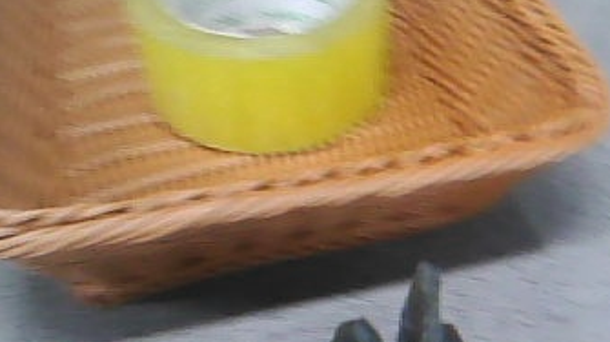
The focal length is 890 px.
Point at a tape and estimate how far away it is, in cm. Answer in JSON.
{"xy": [261, 19], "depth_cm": 43.9}
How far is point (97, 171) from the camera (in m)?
0.378
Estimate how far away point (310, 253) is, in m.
0.351
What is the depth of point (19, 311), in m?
0.335
